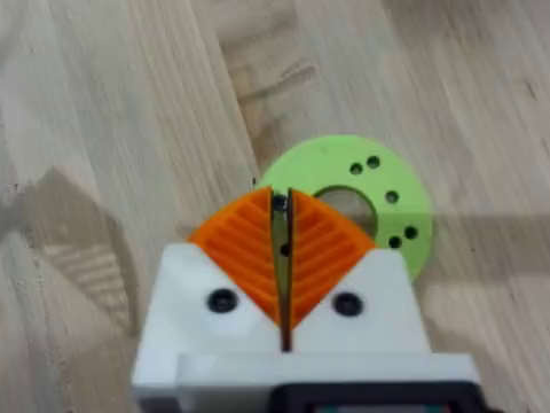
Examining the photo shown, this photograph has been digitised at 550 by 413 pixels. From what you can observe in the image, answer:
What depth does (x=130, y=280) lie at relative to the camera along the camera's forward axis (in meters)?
0.23

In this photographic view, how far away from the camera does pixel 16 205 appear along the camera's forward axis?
244 mm

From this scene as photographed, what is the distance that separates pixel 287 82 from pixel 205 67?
4.8 cm

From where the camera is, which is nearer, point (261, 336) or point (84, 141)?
point (261, 336)

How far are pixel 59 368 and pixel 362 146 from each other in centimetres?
20.1

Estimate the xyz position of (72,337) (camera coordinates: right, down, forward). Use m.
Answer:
(-0.111, 0.072, 0.231)

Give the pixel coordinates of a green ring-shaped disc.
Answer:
(369, 196)

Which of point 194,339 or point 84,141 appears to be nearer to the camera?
point 194,339

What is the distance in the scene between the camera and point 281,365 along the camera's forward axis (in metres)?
0.11

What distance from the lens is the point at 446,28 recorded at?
0.23 metres

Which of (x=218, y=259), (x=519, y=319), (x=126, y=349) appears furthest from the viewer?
(x=126, y=349)

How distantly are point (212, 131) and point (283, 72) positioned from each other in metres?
0.05

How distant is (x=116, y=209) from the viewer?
0.777 feet

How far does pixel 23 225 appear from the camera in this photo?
0.24 m

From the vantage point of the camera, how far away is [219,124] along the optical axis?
0.23 m

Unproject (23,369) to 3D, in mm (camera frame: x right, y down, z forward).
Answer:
(-138, 90, 233)

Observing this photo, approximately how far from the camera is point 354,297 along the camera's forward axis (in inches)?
5.61

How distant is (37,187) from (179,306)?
0.16 m
